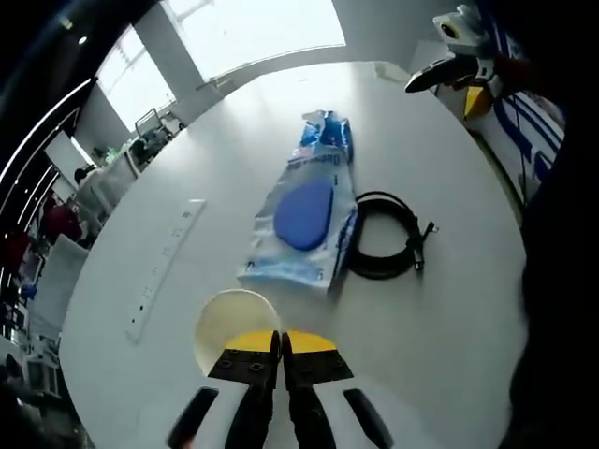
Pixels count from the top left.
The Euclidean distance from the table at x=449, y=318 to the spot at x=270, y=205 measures 285 mm.
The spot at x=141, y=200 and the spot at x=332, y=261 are 754 mm apart.
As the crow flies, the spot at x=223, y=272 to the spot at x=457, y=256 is 320 mm.
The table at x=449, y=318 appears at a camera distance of 148 mm.
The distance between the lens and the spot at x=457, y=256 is 177 mm.
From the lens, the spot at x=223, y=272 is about 280 mm away.
